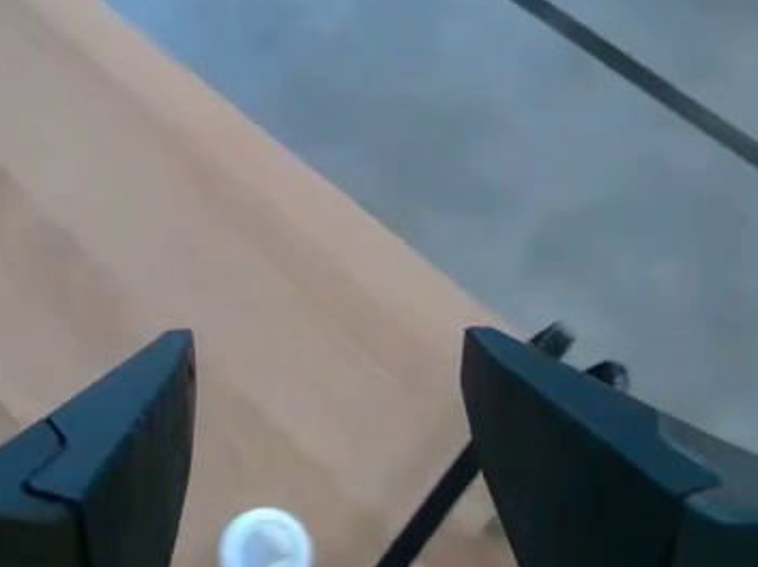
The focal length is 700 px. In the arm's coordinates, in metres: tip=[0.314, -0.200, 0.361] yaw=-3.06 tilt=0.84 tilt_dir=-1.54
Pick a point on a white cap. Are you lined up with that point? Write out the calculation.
White cap: pixel (267, 544)
Where the gripper would land, going straight down: (272, 512)
Error right in the image ≈ -0.004 m
Error up in the image ≈ -0.017 m
Image right, in the arm's axes = (cos(yaw), sin(yaw)) = (cos(-3.06), sin(-3.06)) = (-0.997, -0.082)
Image up, in the arm's axes = (-sin(yaw), cos(yaw)) = (0.082, -0.997)
Move = error right × image right + error up × image up = -0.004 × (-0.997, -0.082) + (-0.017) × (0.082, -0.997) = (0.003, 0.017) m
New position = tip + move = (0.314, -0.200) + (0.003, 0.017) = (0.317, -0.183) m
Distance to move = √(0.003² + 0.017²) = 0.017 m
Lined up (within 0.02 m)? 0.017 < 0.02, so yes
